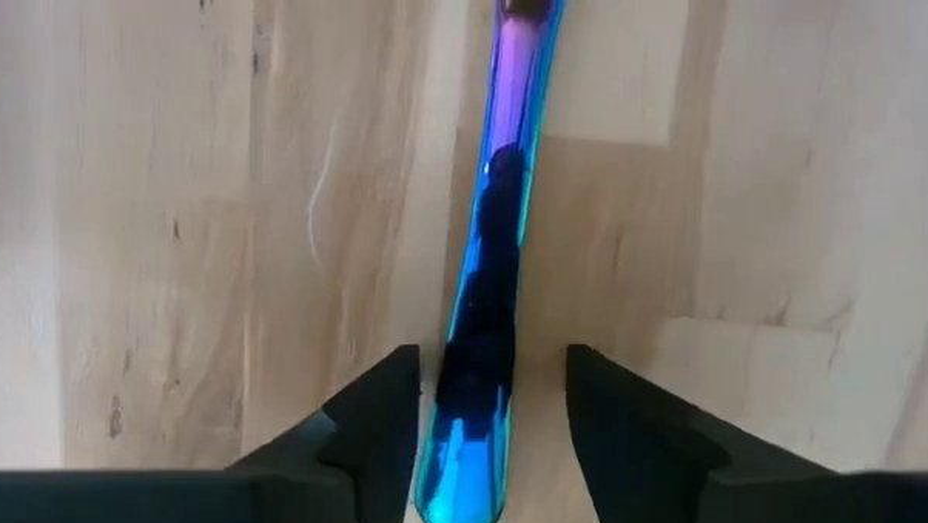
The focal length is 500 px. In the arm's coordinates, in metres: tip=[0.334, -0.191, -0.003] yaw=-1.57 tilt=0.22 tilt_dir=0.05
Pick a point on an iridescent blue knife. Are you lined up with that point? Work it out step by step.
Iridescent blue knife: pixel (461, 486)
Going straight down, the gripper lands at: (495, 369)
Error right in the image ≈ -0.008 m
Error up in the image ≈ -0.026 m
Image right, in the arm's axes = (cos(yaw), sin(yaw)) = (cos(-1.57), sin(-1.57)) = (0.001, -1.000)
Image up, in the arm's axes = (-sin(yaw), cos(yaw)) = (1.000, 0.001)
Move = error right · image right + error up · image up = -0.008 · (0.001, -1.000) + (-0.026) · (1.000, 0.001) = (-0.026, 0.008) m
Target = tip + move = (0.334, -0.191) + (-0.026, 0.008) = (0.308, -0.183) m
Length of the move = √((-0.026)² + 0.008²) = 0.027 m
Lined up (within 0.02 m)? 0.027 ≥ 0.02, so no
